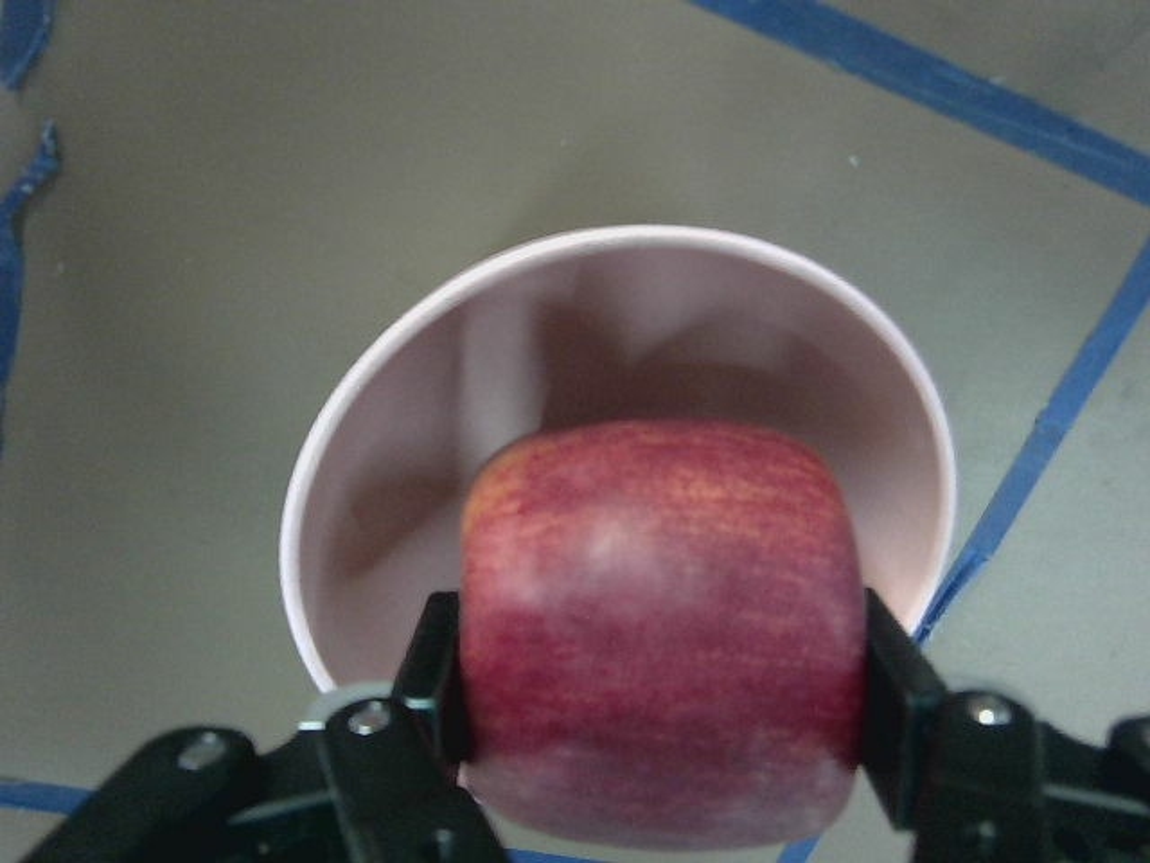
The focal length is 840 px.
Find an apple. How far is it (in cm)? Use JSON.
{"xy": [665, 612], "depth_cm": 12.5}
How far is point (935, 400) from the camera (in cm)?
19.0
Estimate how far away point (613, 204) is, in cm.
17.9
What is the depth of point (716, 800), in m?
0.124
